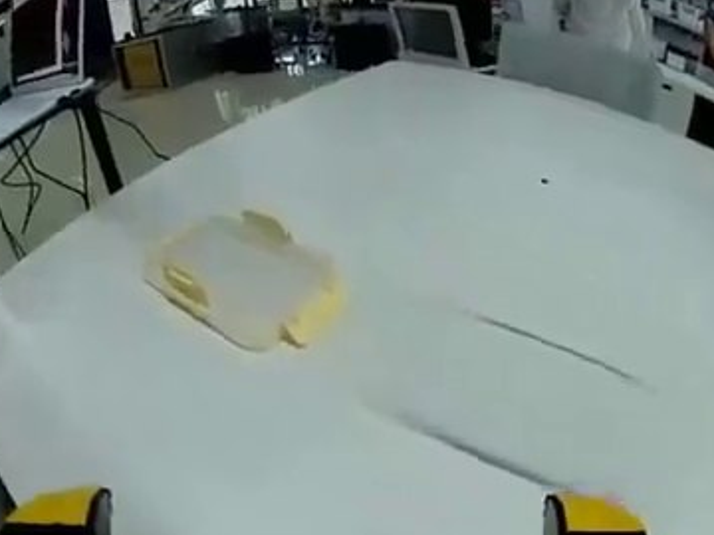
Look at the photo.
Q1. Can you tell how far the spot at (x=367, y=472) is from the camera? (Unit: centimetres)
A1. Looks like 21.8 centimetres.

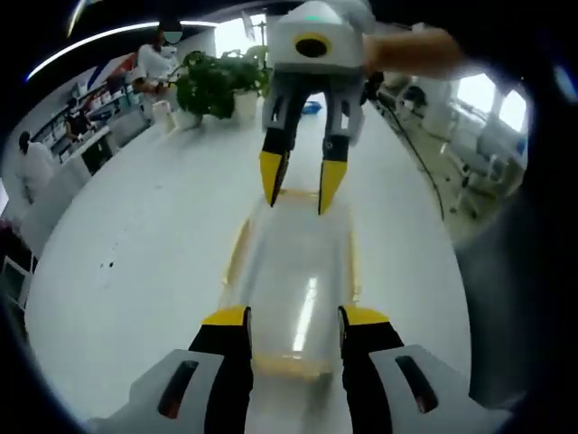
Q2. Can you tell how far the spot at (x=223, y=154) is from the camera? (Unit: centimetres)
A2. Looks like 43.7 centimetres.

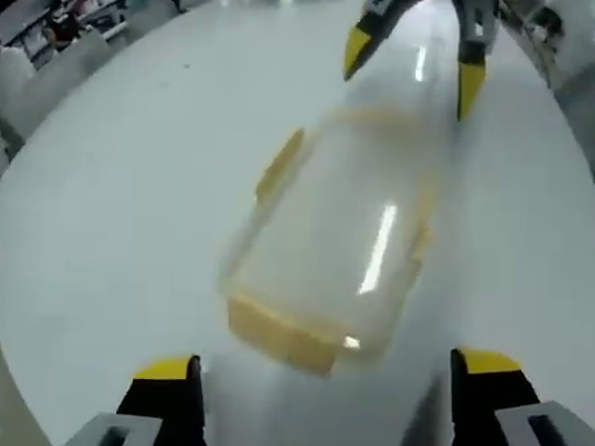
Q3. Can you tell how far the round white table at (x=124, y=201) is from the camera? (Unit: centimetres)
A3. Looks like 22.1 centimetres.

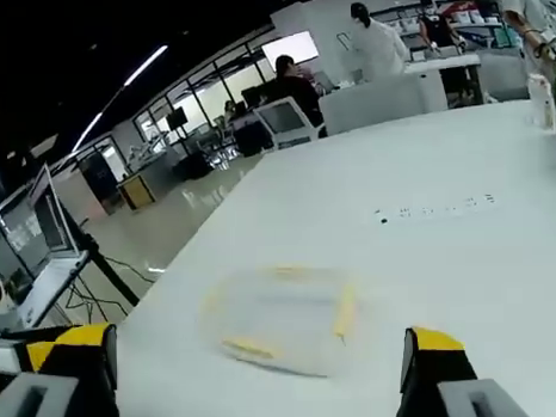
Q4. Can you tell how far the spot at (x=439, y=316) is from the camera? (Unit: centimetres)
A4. Looks like 22.8 centimetres.

